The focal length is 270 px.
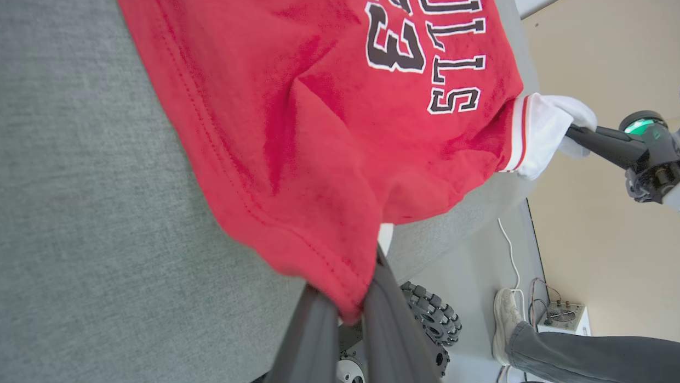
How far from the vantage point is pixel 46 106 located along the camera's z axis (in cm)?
9.2

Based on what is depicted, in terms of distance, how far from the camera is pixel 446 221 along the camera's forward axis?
0.237m

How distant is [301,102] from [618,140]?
312 millimetres

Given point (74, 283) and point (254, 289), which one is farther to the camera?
point (254, 289)

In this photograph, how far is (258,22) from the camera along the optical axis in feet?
0.410

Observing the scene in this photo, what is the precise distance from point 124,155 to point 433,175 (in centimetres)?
18.0

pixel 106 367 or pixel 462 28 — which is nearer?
pixel 106 367

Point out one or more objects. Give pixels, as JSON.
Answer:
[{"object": "black knobby wheel", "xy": [432, 317]}, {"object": "small box", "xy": [564, 316]}]

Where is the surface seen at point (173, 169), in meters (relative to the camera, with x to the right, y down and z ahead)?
(-0.073, -0.010, 0.117)

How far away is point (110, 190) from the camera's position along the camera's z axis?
104 mm

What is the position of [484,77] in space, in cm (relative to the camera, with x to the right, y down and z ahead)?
(13.6, -10.7, 24.5)

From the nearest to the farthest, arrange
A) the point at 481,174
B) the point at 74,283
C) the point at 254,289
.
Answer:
1. the point at 74,283
2. the point at 254,289
3. the point at 481,174

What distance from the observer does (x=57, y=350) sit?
9.4cm

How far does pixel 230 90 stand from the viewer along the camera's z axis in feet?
0.386

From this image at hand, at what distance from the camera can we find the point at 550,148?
9.84 inches

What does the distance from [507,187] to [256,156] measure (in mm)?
294

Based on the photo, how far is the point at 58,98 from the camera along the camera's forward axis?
0.310 ft

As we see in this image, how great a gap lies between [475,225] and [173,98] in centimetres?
26.8
